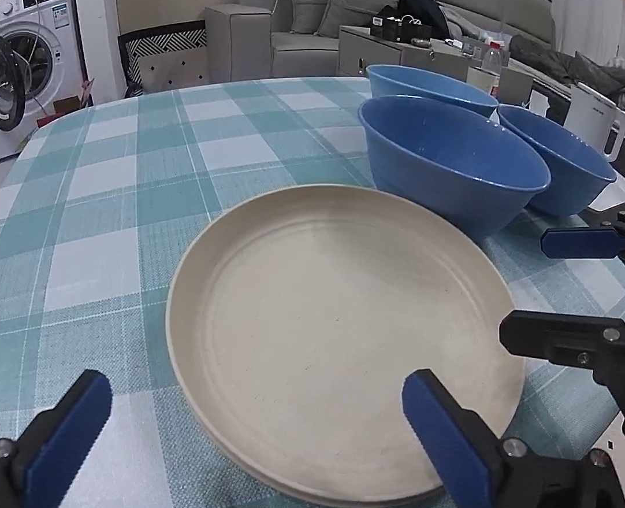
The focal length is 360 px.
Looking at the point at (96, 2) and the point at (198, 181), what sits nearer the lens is the point at (198, 181).
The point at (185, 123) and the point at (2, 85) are 1.422 metres apart.
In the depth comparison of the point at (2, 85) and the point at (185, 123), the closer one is the point at (185, 123).
